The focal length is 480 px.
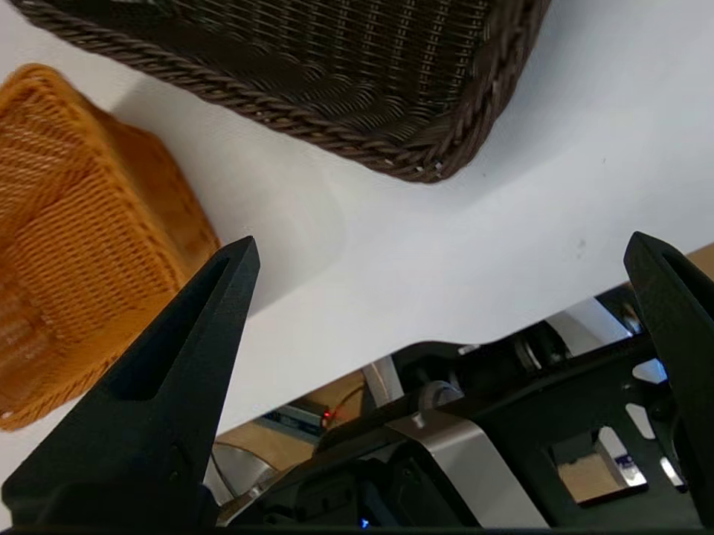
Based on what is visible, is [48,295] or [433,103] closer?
[433,103]

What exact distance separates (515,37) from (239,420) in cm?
37.8

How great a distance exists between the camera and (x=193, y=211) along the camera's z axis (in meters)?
0.386

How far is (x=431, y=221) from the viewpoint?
339 millimetres

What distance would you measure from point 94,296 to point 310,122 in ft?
1.044

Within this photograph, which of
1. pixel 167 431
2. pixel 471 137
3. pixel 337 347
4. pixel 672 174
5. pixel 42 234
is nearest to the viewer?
pixel 167 431

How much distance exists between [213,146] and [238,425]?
0.809ft

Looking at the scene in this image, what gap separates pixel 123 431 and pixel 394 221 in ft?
0.945

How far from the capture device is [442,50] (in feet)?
0.985

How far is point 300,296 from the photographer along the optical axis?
39.1cm

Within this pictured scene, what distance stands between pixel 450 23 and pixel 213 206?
0.743ft

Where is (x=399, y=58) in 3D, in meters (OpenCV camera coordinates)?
(0.028, -0.135, 0.310)

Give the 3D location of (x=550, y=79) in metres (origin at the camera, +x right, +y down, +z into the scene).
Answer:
(0.121, -0.118, 0.292)

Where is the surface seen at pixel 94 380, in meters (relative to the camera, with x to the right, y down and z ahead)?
(-0.190, 0.082, 0.364)

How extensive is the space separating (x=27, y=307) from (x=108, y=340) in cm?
13.1

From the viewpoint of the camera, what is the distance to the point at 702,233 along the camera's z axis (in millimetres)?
281

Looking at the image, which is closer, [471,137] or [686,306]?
[686,306]

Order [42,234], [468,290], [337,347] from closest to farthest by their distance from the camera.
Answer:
1. [468,290]
2. [337,347]
3. [42,234]

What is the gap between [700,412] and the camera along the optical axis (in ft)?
0.280

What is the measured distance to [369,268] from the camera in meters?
0.364

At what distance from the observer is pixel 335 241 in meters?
0.369

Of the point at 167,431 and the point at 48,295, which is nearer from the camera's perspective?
the point at 167,431

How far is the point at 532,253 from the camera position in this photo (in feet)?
1.050
